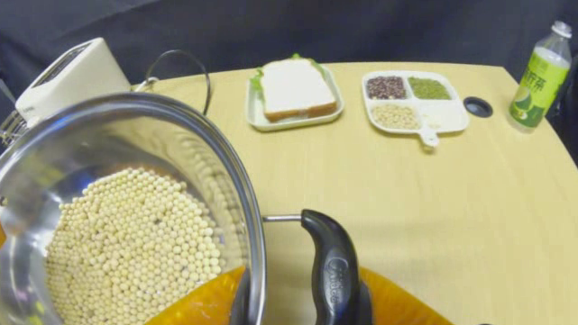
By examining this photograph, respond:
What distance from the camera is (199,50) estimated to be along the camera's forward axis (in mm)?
610

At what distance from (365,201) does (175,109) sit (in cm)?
24.9

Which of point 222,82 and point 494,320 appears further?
point 222,82

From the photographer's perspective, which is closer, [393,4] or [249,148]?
[249,148]

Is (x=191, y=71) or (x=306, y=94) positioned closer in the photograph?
(x=306, y=94)

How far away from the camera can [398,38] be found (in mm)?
589

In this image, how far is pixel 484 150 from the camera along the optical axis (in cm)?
35.6

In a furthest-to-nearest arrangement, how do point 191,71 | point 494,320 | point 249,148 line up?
point 191,71 > point 249,148 > point 494,320

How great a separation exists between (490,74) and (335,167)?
1.414 ft

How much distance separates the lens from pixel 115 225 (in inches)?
8.00

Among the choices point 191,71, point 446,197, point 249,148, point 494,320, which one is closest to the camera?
point 494,320

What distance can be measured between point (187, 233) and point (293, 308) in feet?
0.493

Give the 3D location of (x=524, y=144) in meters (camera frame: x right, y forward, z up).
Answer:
(0.374, 0.349, 0.031)

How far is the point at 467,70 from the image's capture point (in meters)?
0.488

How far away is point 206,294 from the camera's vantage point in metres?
0.108

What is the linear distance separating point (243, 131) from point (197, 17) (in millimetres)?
349

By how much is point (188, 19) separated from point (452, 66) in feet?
1.901

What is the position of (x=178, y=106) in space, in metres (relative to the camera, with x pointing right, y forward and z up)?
(-0.073, 0.178, 0.042)

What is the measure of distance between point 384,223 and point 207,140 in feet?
0.781

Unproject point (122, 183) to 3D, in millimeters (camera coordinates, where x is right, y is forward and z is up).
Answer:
(-147, 225, -21)

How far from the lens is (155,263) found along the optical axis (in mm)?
185

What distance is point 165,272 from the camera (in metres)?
0.180

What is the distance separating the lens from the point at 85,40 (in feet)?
1.732
